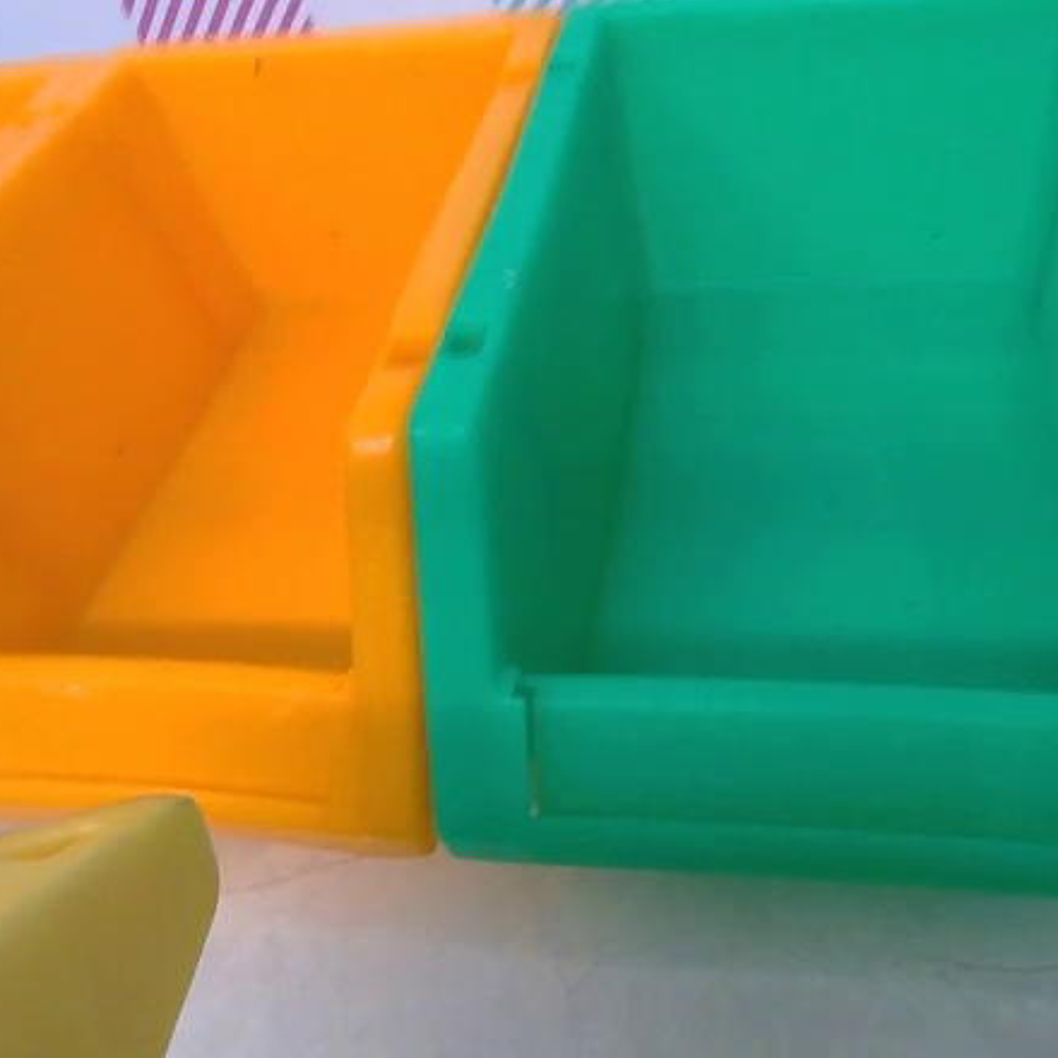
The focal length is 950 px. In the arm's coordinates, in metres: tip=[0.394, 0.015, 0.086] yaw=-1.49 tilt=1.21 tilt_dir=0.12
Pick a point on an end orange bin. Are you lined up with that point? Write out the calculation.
End orange bin: pixel (186, 258)
Where the gripper would land if lowered straight down: (731, 1033)
Offset right in the image ≈ -0.134 m
Offset up in the image ≈ 0.177 m
Image right, in the arm's axes = (cos(yaw), sin(yaw)) = (cos(-1.49), sin(-1.49)) = (0.081, -0.997)
Image up, in the arm's axes = (-sin(yaw), cos(yaw)) = (0.997, 0.081)
Move = offset right × image right + offset up × image up = -0.134 × (0.081, -0.997) + 0.177 × (0.997, 0.081) = (0.166, 0.148) m
New position = tip + move = (0.394, 0.015) + (0.166, 0.148) = (0.560, 0.163) m
Distance to move = √(0.166² + 0.148²) = 0.222 m
Lined up (within 0.02 m)? 0.222 ≥ 0.02, so no
